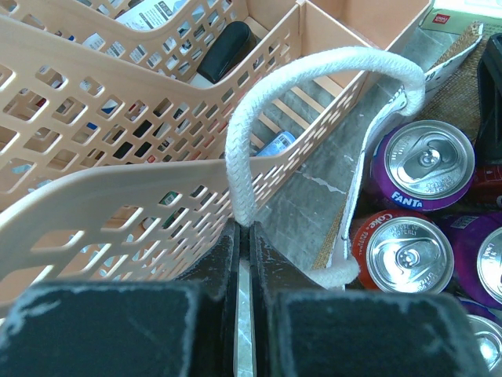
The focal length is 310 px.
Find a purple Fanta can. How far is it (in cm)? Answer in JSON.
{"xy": [422, 162], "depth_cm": 20.5}
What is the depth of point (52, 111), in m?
0.148
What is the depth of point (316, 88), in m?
0.332
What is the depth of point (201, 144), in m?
0.309
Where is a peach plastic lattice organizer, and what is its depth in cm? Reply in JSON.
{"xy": [58, 84], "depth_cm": 14.5}
